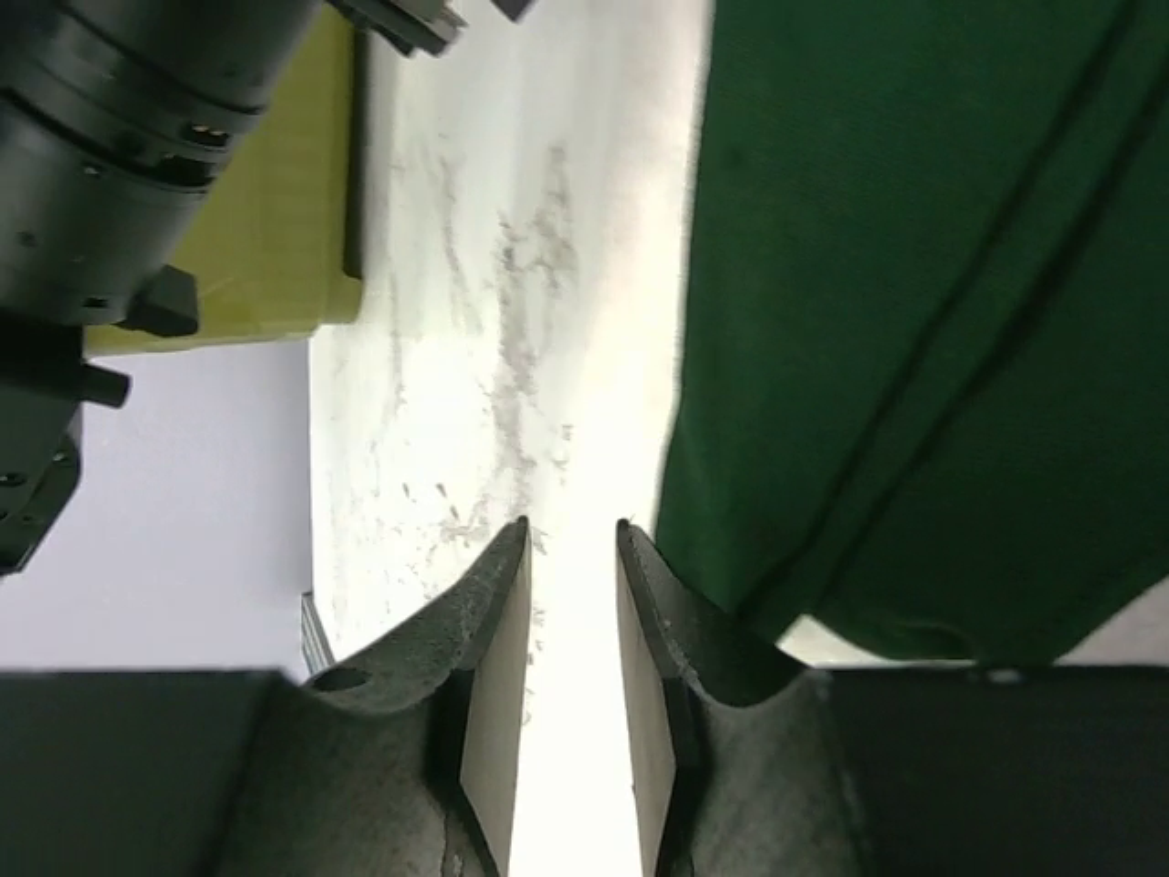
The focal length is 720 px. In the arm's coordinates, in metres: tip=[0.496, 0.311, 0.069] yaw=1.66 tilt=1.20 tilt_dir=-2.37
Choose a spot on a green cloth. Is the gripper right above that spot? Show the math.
Green cloth: at (919, 455)
Going straight down, the gripper lands at: (691, 524)
Error right in the image ≈ 0.057 m
Error up in the image ≈ 0.020 m
Image right, in the arm's axes = (cos(yaw), sin(yaw)) = (cos(1.66), sin(1.66)) = (-0.089, 0.996)
Image up, in the arm's axes = (-sin(yaw), cos(yaw)) = (-0.996, -0.089)
Move = error right · image right + error up · image up = 0.057 · (-0.089, 0.996) + 0.020 · (-0.996, -0.089) = (-0.025, 0.055) m
New position = tip + move = (0.496, 0.311) + (-0.025, 0.055) = (0.471, 0.366) m
Distance to move = √((-0.025)² + 0.055²) = 0.060 m
Lined up (within 0.02 m)? 0.060 ≥ 0.02, so no
